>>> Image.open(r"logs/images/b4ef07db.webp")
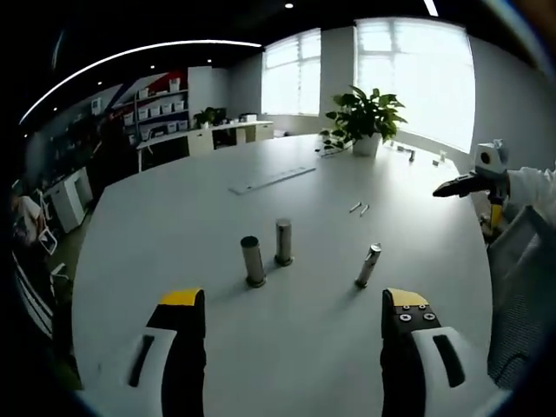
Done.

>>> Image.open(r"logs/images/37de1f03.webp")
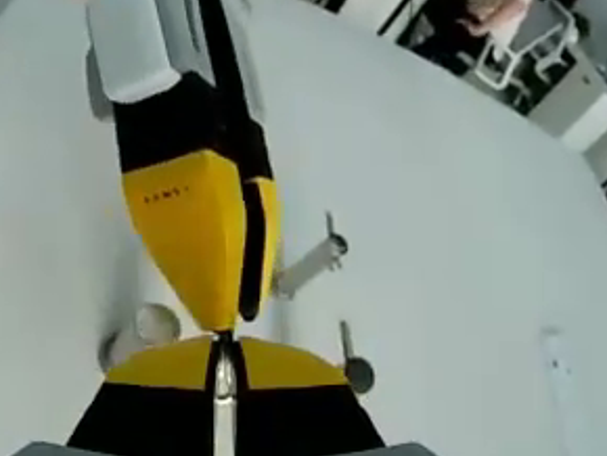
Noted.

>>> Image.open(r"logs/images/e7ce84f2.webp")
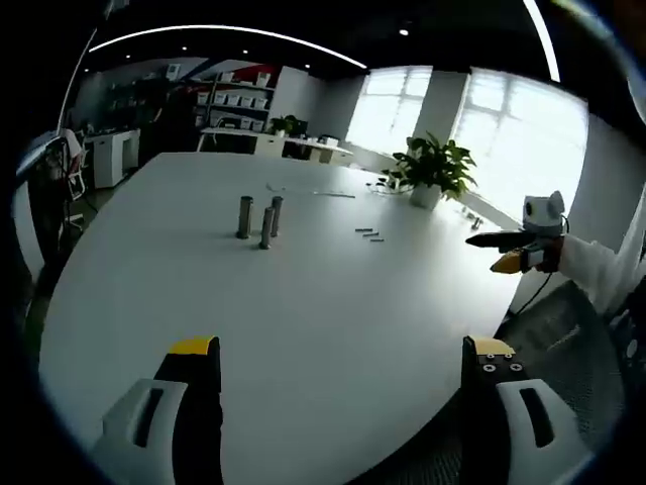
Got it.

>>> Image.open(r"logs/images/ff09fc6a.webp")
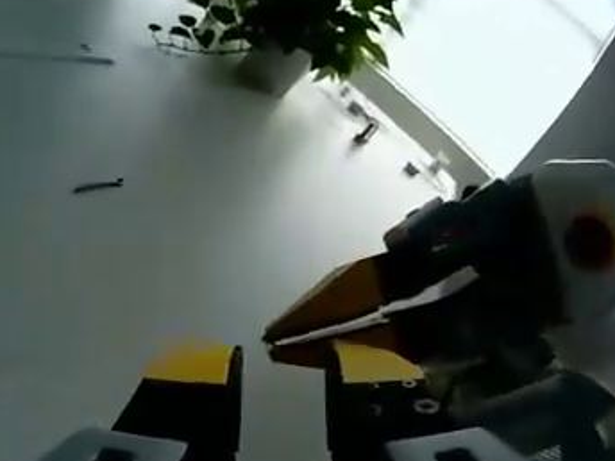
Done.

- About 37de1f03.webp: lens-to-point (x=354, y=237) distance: 0.35 m
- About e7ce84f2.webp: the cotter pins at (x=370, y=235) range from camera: 0.43 m
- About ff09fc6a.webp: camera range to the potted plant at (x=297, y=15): 0.68 m
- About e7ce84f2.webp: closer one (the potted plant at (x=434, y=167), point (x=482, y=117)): the potted plant at (x=434, y=167)
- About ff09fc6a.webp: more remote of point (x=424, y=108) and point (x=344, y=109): point (x=424, y=108)
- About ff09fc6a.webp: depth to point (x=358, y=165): 0.84 m
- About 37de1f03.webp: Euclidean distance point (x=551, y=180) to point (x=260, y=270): 0.72 m
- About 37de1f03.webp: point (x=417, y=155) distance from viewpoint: 0.47 m
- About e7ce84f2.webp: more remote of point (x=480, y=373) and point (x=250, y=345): point (x=250, y=345)
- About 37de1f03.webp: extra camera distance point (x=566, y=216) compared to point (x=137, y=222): 0.54 m
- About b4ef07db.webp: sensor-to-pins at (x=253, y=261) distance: 0.19 m
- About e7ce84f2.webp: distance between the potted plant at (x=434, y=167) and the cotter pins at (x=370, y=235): 0.58 m
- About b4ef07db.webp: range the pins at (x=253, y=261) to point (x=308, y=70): 3.59 m
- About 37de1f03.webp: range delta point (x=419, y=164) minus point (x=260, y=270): 0.32 m
